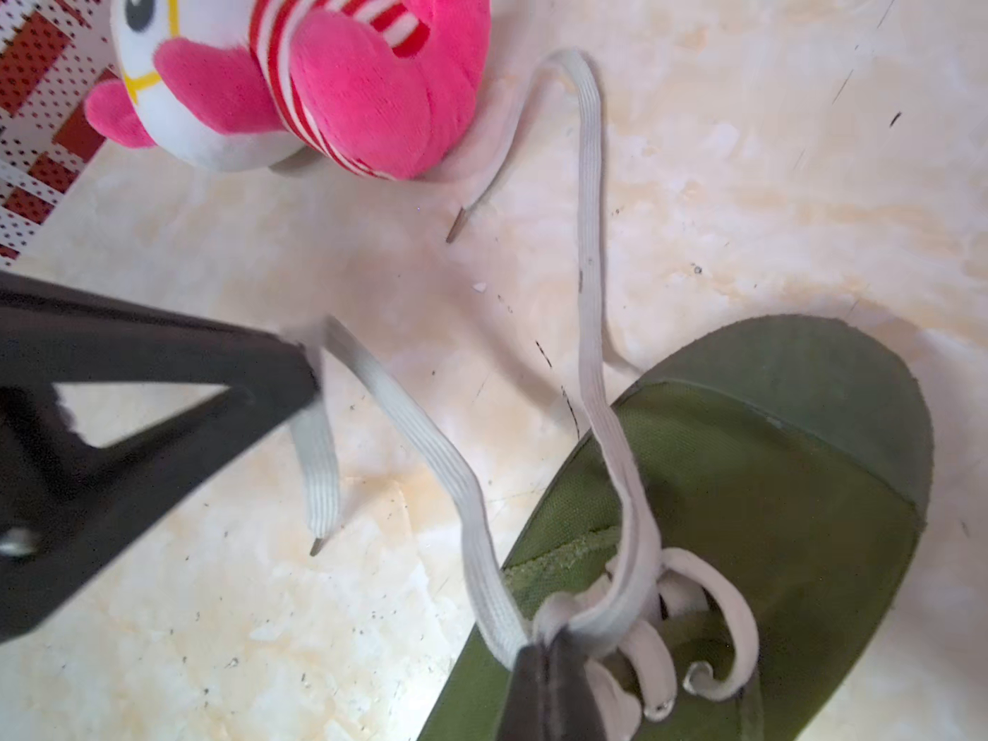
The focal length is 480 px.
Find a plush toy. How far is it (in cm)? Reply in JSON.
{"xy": [249, 80], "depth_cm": 20.4}
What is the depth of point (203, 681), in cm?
22.5
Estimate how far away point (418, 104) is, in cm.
20.2
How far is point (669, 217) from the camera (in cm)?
21.1
